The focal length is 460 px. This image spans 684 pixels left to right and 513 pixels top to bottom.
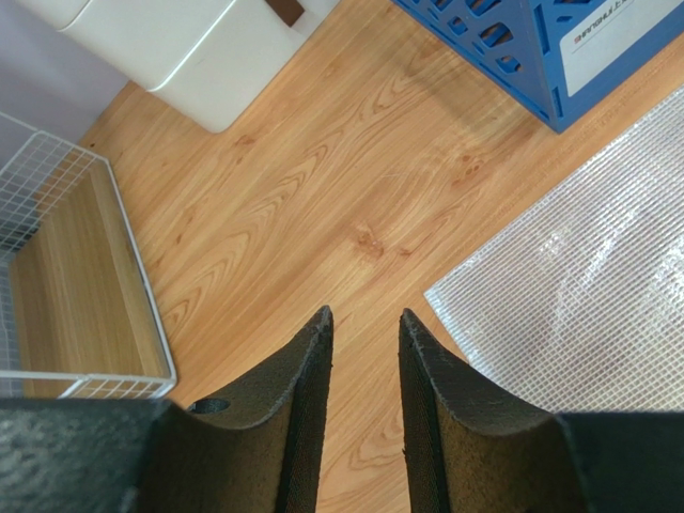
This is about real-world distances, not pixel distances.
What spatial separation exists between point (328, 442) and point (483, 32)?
0.278 metres

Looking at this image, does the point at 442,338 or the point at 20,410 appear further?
the point at 442,338

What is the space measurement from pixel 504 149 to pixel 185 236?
0.993 ft

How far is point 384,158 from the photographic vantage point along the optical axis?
0.355 meters

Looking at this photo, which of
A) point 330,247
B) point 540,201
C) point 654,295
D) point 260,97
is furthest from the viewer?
point 260,97

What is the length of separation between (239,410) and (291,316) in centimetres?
29.0

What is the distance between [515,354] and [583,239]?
78 mm

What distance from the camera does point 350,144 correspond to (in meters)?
0.377

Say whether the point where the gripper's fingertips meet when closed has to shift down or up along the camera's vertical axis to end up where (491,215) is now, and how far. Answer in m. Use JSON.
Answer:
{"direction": "up", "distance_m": 0.047}

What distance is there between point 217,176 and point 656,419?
453mm

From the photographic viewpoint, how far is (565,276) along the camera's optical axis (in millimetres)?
263

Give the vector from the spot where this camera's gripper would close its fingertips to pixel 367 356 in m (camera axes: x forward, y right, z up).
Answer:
(0.167, 0.010, -0.049)

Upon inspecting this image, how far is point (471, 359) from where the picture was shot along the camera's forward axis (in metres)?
0.277

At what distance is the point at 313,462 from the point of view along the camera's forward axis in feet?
0.319

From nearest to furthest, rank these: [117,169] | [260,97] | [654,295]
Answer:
[654,295] < [260,97] < [117,169]

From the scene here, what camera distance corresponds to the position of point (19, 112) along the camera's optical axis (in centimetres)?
56.1

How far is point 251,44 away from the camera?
1.368 feet

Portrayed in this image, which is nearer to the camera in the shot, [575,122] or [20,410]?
[20,410]

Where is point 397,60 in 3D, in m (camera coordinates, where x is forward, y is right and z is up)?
(0.376, 0.045, 0.161)

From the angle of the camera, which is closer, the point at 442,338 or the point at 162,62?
the point at 442,338

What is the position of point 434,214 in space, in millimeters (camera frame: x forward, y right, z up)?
(319, 65, 29)

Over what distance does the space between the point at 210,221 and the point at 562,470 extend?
432mm

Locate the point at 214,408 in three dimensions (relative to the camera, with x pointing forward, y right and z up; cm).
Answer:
(7.3, -2.0, -2.4)

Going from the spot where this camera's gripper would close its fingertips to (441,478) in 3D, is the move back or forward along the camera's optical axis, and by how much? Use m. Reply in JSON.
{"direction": "back", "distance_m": 0.084}

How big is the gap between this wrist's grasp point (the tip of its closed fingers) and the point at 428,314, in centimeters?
16.2

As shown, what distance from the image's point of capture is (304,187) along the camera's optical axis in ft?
1.278

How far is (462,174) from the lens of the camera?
0.317m
